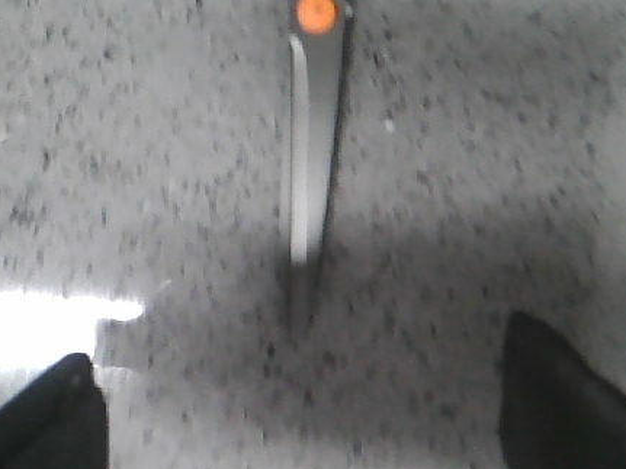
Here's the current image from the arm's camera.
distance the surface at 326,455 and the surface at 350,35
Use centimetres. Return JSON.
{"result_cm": 11.1}
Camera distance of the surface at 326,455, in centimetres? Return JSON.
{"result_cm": 19.1}
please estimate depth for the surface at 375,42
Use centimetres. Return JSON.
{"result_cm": 18.8}
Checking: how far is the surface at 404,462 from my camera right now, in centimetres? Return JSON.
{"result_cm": 19.3}
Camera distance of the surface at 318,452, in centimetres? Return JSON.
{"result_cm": 19.1}
